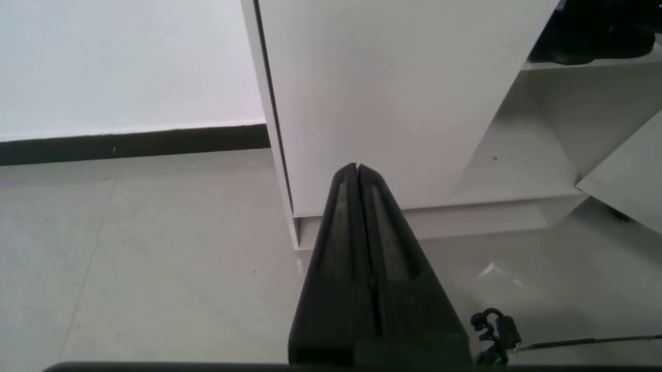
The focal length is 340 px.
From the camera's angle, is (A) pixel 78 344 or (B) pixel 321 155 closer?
(B) pixel 321 155

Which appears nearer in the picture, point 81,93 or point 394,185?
point 394,185

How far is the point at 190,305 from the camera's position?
1.793ft

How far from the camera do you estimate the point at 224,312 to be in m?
0.542

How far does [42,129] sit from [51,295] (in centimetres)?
30.6

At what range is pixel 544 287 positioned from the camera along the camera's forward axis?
1.884 ft

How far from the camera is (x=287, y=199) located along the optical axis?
17.84 inches

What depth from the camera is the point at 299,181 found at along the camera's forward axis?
0.422 metres

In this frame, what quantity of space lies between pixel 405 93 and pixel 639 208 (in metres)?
0.411

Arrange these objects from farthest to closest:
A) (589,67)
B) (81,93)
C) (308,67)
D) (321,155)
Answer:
(81,93) > (589,67) > (321,155) > (308,67)

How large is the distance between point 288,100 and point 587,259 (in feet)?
2.026

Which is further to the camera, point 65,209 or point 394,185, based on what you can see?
point 65,209

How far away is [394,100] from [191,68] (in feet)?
1.275

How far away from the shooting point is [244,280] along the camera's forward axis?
571 mm

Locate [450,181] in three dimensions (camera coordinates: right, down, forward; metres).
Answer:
(0.168, -0.014, 0.460)

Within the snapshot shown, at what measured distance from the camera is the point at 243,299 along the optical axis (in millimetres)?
554

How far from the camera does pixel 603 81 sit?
454 millimetres

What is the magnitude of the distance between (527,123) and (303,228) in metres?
0.427

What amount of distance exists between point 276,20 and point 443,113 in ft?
0.637

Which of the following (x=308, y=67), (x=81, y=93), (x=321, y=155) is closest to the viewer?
(x=308, y=67)

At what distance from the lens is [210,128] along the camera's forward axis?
2.176 ft

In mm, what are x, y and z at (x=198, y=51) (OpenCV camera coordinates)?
(-206, -224, 538)

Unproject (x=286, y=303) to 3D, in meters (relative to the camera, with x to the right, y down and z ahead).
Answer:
(-0.067, 0.183, 0.552)
